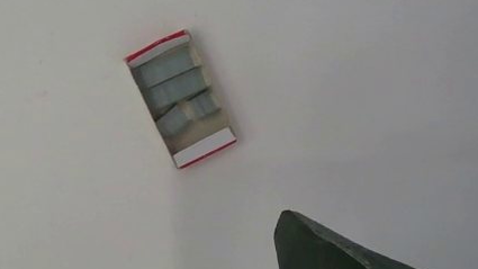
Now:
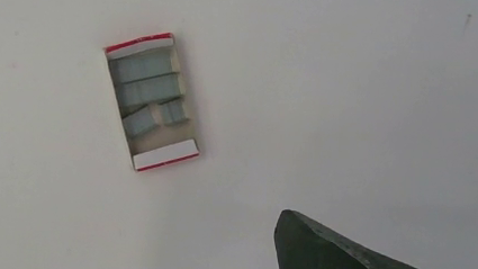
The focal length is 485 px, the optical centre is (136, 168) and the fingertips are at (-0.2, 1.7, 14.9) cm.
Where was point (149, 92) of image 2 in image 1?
[175, 91]
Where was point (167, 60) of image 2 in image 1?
[187, 56]
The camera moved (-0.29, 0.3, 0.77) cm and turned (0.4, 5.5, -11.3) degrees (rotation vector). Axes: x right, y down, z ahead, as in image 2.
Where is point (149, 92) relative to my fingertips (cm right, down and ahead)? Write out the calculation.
In image 1: (175, 91)
Lens distortion: small
With the camera's turn undone = (175, 91) rotated by (-0.4, -5.5, 11.3) degrees = (143, 99)
Parallax in y = 99 - 92 = 7 px, too small to triangulate
Estimated depth ≈ 26.5 cm
Right of the camera = (x - centre x) × depth / focal length = (149 - 136) × 26.5 / 485 = 0.7 cm
Down from the camera = (y - centre y) × depth / focal length = (92 - 168) × 26.5 / 485 = -4.2 cm
From the fingertips = (right, down, depth) - fingertips = (0.7, -4.2, 26.5) - (-0.2, 1.7, 14.9) = (0.9, -5.9, 11.6) cm
Between the fingers? no
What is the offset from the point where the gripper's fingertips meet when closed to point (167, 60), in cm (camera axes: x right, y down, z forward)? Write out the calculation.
In image 1: (187, 56)
Lens distortion: small
With the camera's turn undone = (187, 56) rotated by (-0.4, -5.5, 11.3) degrees = (161, 68)
Parallax in y = 68 - 60 = 8 px, too small to triangulate
Estimated depth ≈ 26.5 cm
Right of the camera = (x - centre x) × depth / focal length = (167 - 136) × 26.5 / 485 = 1.7 cm
Down from the camera = (y - centre y) × depth / focal length = (60 - 168) × 26.5 / 485 = -5.9 cm
From the fingertips = (right, down, depth) - fingertips = (1.7, -5.9, 26.5) - (-0.2, 1.7, 14.9) = (1.9, -7.6, 11.6) cm
Between the fingers? no
